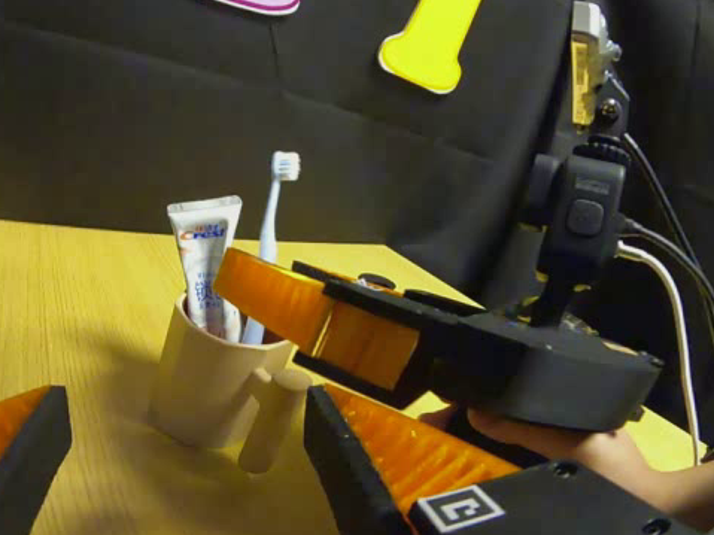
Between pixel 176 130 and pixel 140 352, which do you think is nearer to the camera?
pixel 140 352

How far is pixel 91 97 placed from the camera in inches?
15.65

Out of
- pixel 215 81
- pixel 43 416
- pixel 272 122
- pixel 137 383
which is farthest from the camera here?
pixel 272 122

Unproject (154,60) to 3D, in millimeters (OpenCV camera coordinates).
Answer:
(-197, -239, 409)

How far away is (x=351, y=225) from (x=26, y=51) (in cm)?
51.8

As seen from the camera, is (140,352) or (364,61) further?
(364,61)

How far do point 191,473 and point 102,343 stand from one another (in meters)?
0.14

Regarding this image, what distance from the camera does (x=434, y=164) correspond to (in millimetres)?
732

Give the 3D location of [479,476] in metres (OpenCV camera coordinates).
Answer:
(0.035, 0.060, 0.109)

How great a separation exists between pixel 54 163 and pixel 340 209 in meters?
0.40

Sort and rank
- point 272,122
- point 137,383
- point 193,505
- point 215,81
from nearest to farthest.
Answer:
point 193,505
point 137,383
point 215,81
point 272,122

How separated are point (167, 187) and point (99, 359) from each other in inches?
11.10

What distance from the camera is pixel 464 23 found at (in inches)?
23.67

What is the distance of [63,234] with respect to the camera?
44.8 centimetres

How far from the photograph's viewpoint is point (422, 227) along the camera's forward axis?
0.81m

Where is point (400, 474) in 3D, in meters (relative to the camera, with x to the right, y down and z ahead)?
(0.015, 0.058, 0.110)

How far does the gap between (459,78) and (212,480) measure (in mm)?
651

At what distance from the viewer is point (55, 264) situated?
0.39 metres

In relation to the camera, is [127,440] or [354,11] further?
[354,11]

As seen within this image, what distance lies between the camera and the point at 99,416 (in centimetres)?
26.7

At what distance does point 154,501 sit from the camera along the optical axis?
234 mm

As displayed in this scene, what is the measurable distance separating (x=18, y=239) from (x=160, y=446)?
303mm

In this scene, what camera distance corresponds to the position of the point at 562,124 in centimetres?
80.4
